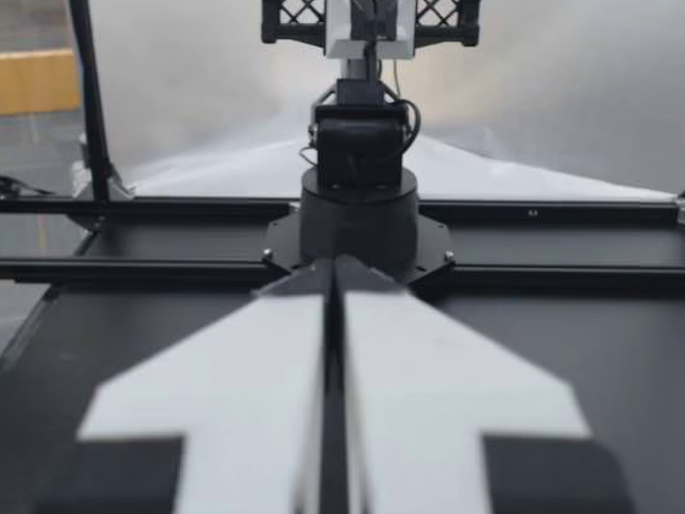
depth at pixel column 25, row 427 ... 489 mm
further back: pixel column 648, row 222 or pixel column 229, row 111 ... pixel column 229, row 111
pixel column 154, row 212 z distance from camera ... 777 mm
